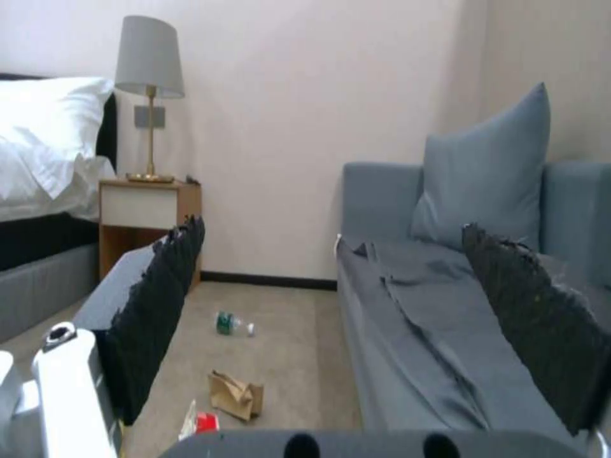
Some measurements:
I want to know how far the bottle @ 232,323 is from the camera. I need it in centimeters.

The distance from the camera to the bottle @ 232,323 is 130.0 cm.

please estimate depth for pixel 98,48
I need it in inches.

From the lens, pixel 98,48 is about 70.6 in away.

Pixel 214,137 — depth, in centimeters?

Measured from the camera, pixel 214,137 is 183.0 cm away.

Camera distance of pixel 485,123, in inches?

The estimated depth of pixel 485,123 from the camera is 48.9 in.

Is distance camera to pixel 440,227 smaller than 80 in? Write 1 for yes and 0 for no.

1

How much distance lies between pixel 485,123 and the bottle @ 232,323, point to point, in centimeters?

The segment joining pixel 485,123 and the bottle @ 232,323 has a length of 120.8 cm.

